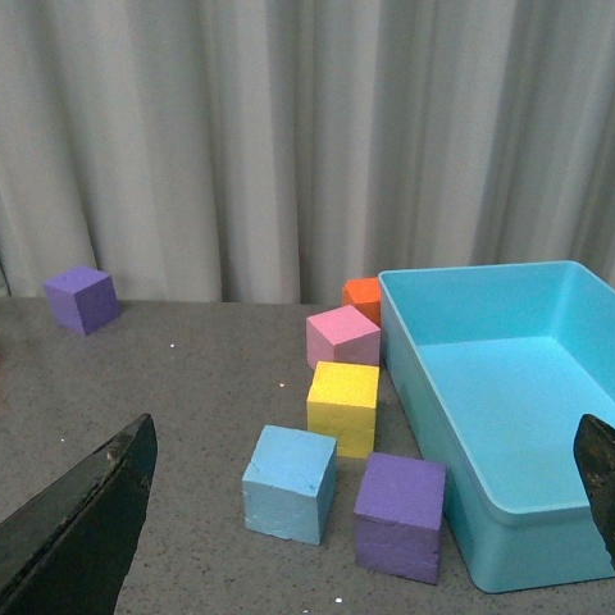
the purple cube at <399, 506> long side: 82 mm
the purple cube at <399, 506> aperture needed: 59 mm
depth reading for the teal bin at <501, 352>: 611 mm
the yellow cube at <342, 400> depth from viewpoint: 441 mm
